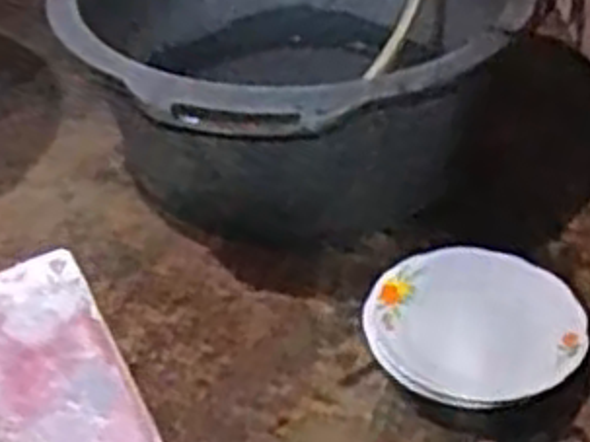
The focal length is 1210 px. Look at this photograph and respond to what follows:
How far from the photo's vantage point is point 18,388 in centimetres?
32.8

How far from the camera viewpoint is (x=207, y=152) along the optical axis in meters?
1.406

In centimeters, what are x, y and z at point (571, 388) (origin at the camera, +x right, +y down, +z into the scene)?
(26.2, 15.8, 115.3)

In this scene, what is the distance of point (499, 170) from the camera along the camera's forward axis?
1.329 metres

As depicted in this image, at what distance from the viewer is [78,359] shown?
1.094 ft

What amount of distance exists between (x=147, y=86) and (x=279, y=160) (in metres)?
0.182

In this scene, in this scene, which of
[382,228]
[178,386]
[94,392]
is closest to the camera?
[94,392]

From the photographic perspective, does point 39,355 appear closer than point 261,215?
Yes

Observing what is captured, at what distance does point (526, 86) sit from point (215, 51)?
0.494 metres

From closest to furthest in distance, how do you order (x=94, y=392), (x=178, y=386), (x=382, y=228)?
(x=94, y=392), (x=178, y=386), (x=382, y=228)

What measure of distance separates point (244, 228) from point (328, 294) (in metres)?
0.120

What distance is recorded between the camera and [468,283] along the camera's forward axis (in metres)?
1.251

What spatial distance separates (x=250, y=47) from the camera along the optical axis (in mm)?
1673

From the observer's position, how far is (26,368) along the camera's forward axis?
33.1 centimetres

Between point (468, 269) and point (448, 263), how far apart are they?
0.076 feet

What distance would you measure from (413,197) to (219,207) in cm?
22.5

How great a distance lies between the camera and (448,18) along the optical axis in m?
1.617

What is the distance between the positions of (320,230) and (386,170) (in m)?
0.100

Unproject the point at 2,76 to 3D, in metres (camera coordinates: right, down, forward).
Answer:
(-0.421, -0.209, 1.759)

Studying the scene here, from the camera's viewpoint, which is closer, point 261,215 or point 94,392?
point 94,392

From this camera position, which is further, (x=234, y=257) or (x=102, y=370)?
(x=234, y=257)

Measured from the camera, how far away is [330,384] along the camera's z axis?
1.201 m

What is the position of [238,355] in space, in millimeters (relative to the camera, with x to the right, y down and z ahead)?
(-56, 134, 1232)
